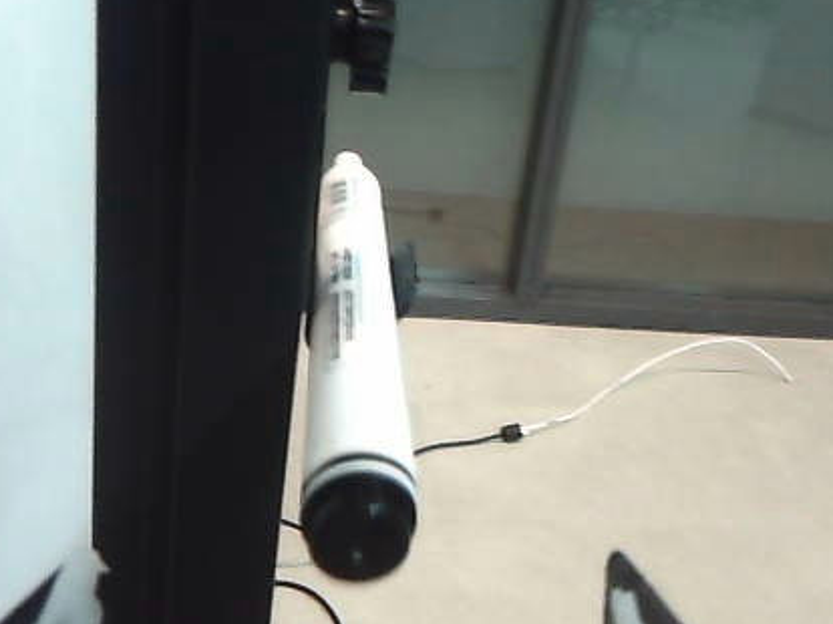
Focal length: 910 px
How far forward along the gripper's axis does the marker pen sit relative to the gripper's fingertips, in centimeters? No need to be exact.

4 centimetres

